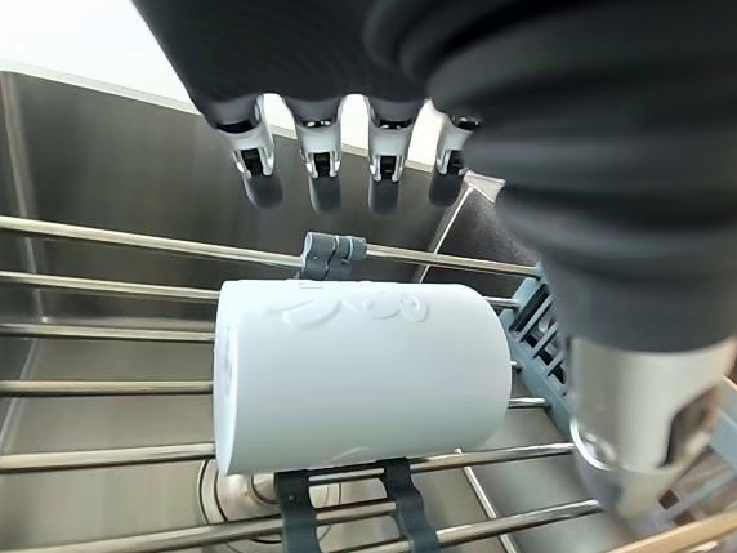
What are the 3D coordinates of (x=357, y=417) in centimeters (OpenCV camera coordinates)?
(-0.4, 5.2, 14.5)

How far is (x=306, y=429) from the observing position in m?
0.140

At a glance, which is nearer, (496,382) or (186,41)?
(186,41)

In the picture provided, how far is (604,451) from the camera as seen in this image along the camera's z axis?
7.4 centimetres

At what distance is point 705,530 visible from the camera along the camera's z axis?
6.43 inches

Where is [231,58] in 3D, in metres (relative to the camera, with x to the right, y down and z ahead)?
(-0.024, -0.037, 0.072)

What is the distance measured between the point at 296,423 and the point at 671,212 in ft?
0.409

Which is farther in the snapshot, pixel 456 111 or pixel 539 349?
pixel 539 349

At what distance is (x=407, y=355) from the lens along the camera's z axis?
0.502ft

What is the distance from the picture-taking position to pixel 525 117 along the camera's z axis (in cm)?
5.4

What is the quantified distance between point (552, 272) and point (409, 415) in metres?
0.105

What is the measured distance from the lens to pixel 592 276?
0.057 meters

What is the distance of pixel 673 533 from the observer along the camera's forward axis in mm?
161

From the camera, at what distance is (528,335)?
31.3 cm

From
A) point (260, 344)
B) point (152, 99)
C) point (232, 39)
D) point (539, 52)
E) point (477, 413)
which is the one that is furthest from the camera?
point (152, 99)

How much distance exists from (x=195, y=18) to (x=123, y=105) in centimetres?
26.1

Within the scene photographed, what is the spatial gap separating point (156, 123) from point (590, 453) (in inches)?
12.34
